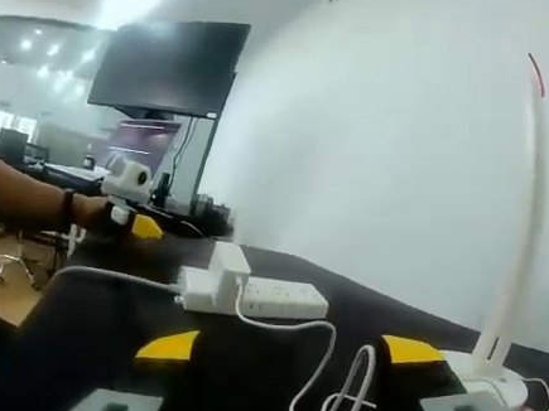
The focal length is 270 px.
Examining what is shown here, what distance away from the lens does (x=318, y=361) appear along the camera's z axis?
23.0 centimetres

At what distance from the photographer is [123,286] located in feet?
0.91

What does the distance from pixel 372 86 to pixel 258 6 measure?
1.62m

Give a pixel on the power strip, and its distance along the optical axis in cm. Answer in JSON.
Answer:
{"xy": [270, 296], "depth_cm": 32.4}

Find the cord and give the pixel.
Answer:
(333,410)

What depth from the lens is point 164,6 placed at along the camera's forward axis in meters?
1.75

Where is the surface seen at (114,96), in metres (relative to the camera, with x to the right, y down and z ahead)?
(-0.605, -0.412, 0.810)

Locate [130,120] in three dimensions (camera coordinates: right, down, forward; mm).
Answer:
(-572, -340, 909)

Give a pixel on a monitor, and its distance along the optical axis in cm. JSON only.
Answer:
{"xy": [169, 67], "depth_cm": 78.9}

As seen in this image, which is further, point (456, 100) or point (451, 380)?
point (456, 100)

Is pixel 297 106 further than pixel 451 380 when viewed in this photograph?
Yes

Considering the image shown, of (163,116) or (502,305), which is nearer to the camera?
(502,305)

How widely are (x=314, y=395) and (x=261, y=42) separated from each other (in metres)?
2.81

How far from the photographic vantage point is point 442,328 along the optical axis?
389mm

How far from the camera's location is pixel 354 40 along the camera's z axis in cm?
103.2

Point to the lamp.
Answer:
(525, 247)

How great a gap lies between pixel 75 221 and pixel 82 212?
1.14 inches

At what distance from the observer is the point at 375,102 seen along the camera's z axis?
83.2 centimetres

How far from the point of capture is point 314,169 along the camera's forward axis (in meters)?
1.05

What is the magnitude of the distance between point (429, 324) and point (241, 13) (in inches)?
98.49

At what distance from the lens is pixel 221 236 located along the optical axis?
1.62 m
